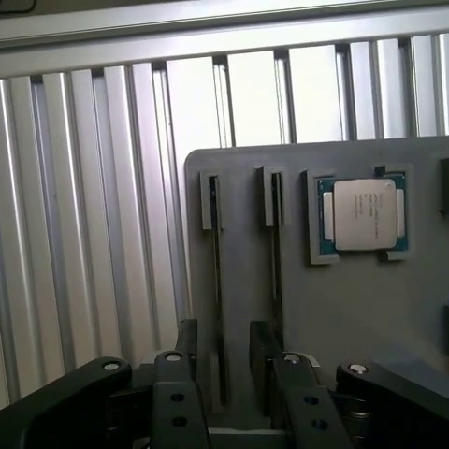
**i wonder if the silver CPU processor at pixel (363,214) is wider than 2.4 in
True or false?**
False.

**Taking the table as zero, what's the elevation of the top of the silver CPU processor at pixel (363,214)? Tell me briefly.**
The top of the silver CPU processor at pixel (363,214) is 0.9 in above the table.

